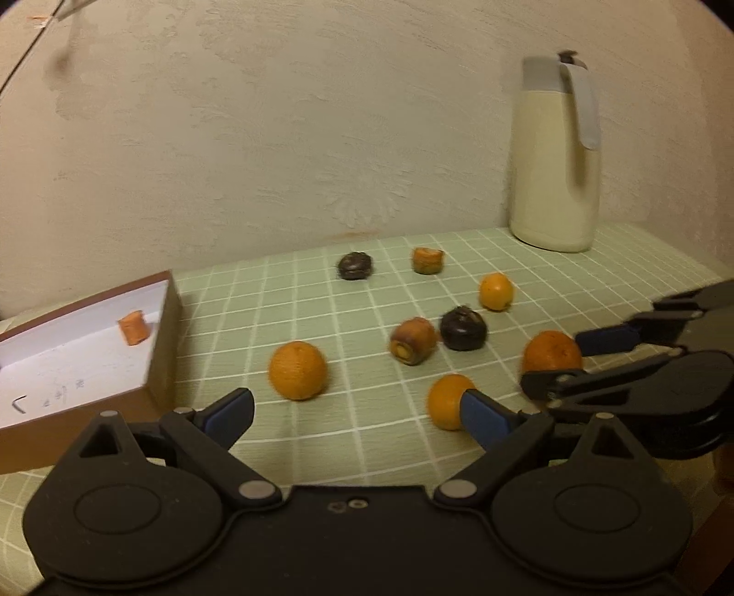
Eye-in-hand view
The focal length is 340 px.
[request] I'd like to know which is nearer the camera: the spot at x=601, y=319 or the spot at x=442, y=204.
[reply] the spot at x=601, y=319
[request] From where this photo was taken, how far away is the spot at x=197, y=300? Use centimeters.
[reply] approximately 36.7 centimetres
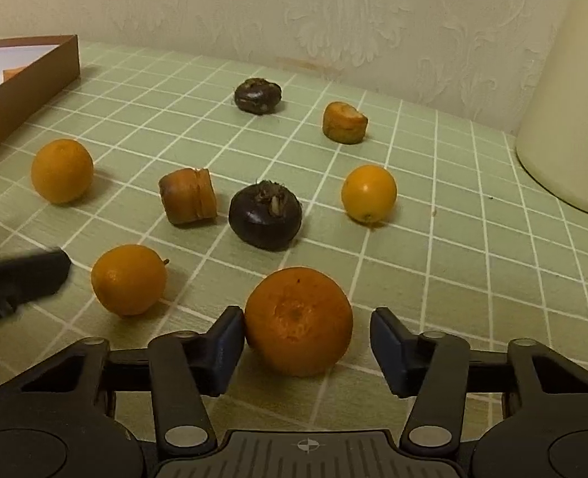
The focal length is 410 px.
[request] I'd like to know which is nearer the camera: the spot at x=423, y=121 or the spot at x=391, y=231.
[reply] the spot at x=391, y=231
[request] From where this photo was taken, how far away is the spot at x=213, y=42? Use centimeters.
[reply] approximately 45.3 centimetres
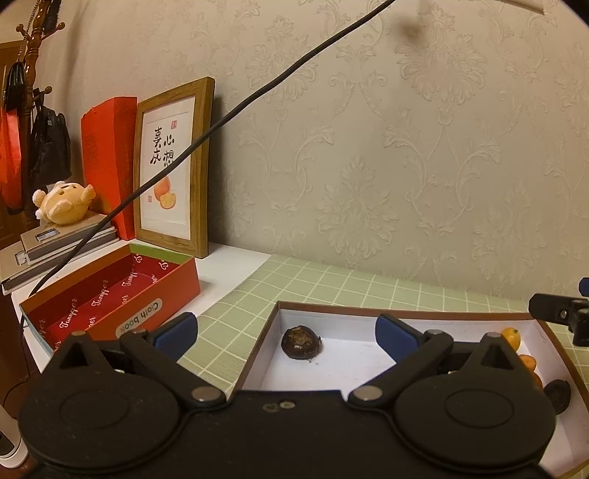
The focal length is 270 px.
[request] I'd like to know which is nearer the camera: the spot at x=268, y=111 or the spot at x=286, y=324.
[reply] the spot at x=286, y=324
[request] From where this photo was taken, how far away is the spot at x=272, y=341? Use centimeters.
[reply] approximately 27.6 centimetres
